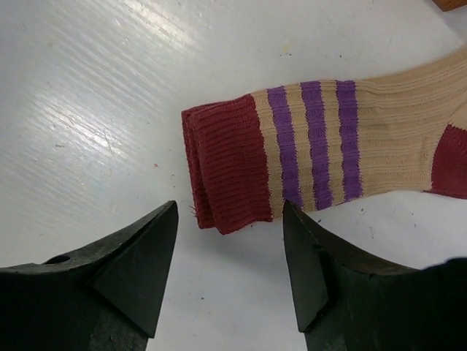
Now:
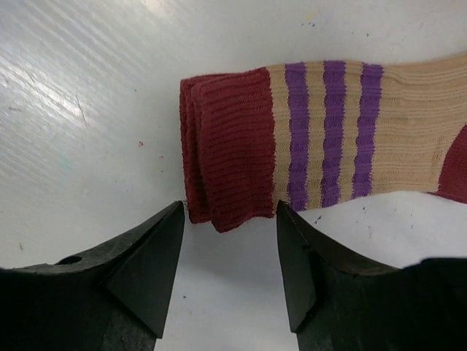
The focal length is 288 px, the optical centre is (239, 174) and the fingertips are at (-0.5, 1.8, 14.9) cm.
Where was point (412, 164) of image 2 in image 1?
[399, 164]
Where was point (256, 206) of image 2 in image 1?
[255, 212]
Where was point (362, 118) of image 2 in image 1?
[343, 127]
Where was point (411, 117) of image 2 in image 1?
[390, 122]
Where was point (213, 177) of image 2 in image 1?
[214, 187]
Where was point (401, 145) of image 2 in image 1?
[385, 148]
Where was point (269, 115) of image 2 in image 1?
[258, 133]
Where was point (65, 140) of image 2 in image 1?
[97, 166]
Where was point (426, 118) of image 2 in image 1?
[406, 121]
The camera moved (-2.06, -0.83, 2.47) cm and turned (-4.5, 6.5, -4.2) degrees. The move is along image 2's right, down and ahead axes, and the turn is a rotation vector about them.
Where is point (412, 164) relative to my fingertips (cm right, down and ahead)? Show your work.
In image 1: (399, 164)
Lens distortion: small
With the camera's turn undone = (399, 164) rotated by (4.5, -6.5, 4.2) degrees = (360, 152)
Disparity in x = 360 - 412 = -52 px
Pixels from centre = 360 - 239 = 121 px
Depth = (focal length * move right - pixels from centre * move ahead) / disparity = (288 * (-2.06) - 121 * 2.47) / (-52) = (-593.28 - 298.87) / (-52) = -892.15 / (-52) = 17.2 cm
Right of the camera ~ 10.5 cm
Down from the camera ~ -0.6 cm
Offset = (right, down, depth) - fingertips = (10.5, -0.6, 17.2) - (-0.5, 1.8, 14.9) = (11.0, -2.4, 2.3) cm
Would the fingertips close on that exact spot? no
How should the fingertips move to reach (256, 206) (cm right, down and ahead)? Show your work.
In image 1: (255, 212)
Lens distortion: small
With the camera's turn undone = (255, 212) rotated by (4.5, -6.5, 4.2) degrees = (220, 189)
Disparity in x = 220 - 256 = -36 px
Pixels from centre = 220 - 239 = -19 px
Depth = (focal length * move right - pixels from centre * move ahead) / disparity = (288 * (-2.06) - (-19) * 2.47) / (-36) = (-593.28 - (-46.93)) / (-36) = -546.35 / (-36) = 15.2 cm
Right of the camera = (x - centre x) * depth / focal length = (256 - 239) * 15.2 / 288 = 0.9 cm
Down from the camera = (y - centre y) * depth / focal length = (206 - 174) * 15.2 / 288 = 1.7 cm
Offset = (right, down, depth) - fingertips = (0.9, 1.7, 15.2) - (-0.5, 1.8, 14.9) = (1.4, -0.1, 0.3) cm
Would the fingertips close on that exact spot? yes
